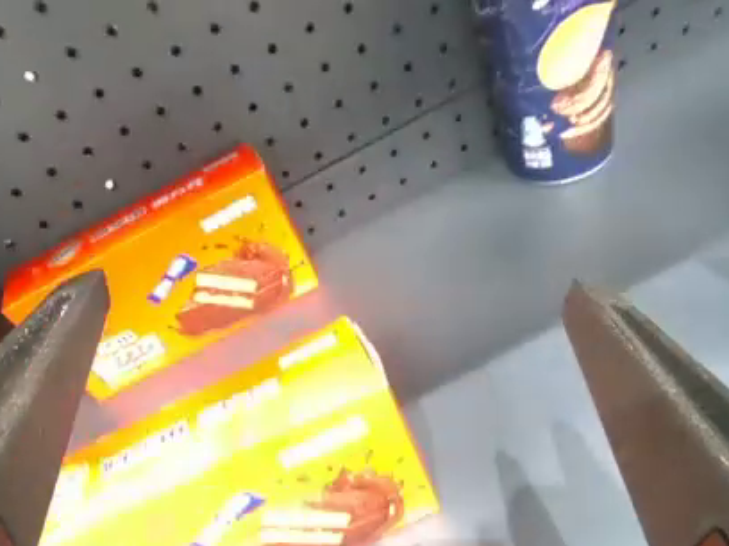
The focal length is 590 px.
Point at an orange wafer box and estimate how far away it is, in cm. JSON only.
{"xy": [201, 257], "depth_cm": 35.9}
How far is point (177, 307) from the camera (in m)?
0.38
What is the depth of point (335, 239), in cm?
43.0
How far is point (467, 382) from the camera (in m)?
0.31
